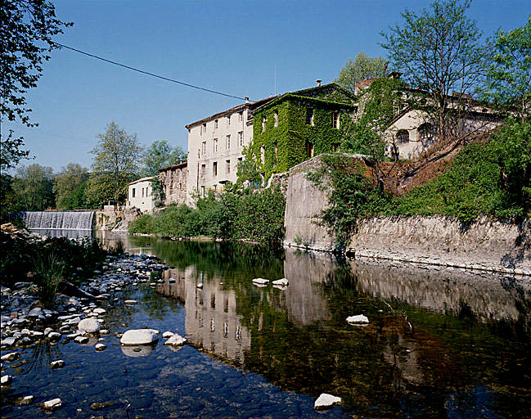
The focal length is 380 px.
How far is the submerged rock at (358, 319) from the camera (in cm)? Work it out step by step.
Edge pixels: (345, 320), (368, 319)
Real size ~ 38.6 cm
Apparent size = sqrt((368 - 345)**2 + (320 - 319)**2) = 23 px
Distance from the camera = focal length * real size / apparent size = 380 * 38.6 / 23 = 637.7 cm
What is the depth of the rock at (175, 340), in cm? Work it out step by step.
Edge pixels: (164, 342), (186, 342)
Real size ~ 30.5 cm
Apparent size = 186 - 164 = 22 px
Distance from the camera = focal length * real size / apparent size = 380 * 30.5 / 22 = 526.8 cm
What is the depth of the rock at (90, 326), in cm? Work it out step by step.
Edge pixels: (77, 326), (100, 325)
Real size ~ 34.4 cm
Apparent size = sqrt((100 - 77)**2 + (326 - 325)**2) = 23 px
Distance from the camera = focal length * real size / apparent size = 380 * 34.4 / 23 = 568.3 cm
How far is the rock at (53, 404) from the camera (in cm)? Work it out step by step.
Edge pixels: (42, 407), (62, 401)
Real size ~ 18.1 cm
Apparent size = sqrt((62 - 42)**2 + (407 - 401)**2) = 21 px
Distance from the camera = focal length * real size / apparent size = 380 * 18.1 / 21 = 327.5 cm
